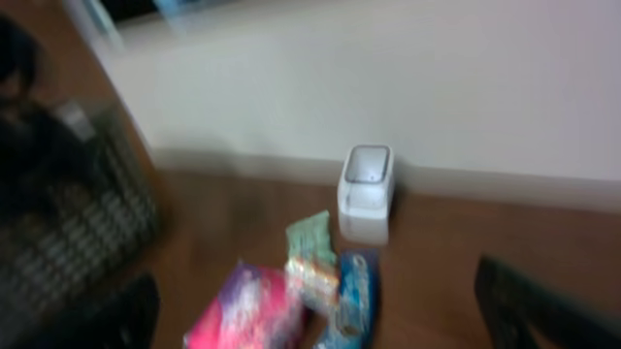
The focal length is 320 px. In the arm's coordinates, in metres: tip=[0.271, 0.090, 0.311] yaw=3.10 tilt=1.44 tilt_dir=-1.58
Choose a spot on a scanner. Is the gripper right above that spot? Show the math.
Scanner: at (368, 189)
Where the gripper would land: below the picture
Gap right in the picture ~ 0.045 m
Gap up in the picture ~ 0.363 m
Picture right, in the arm's axes = (cos(yaw), sin(yaw)) = (cos(3.10), sin(3.10)) = (-0.999, 0.042)
Picture up, in the arm's axes = (-sin(yaw), cos(yaw)) = (-0.042, -0.999)
Move = gap right * picture right + gap up * picture up = 0.045 * (-0.999, 0.042) + 0.363 * (-0.042, -0.999) = (-0.060, -0.361) m
Target = tip + move = (0.271, 0.090) + (-0.060, -0.361) = (0.211, -0.271) m
Length of the move = sqrt((-0.060)**2 + (-0.361)**2) = 0.366 m
Lined up (within 0.02 m)? 0.366 >= 0.02, so no
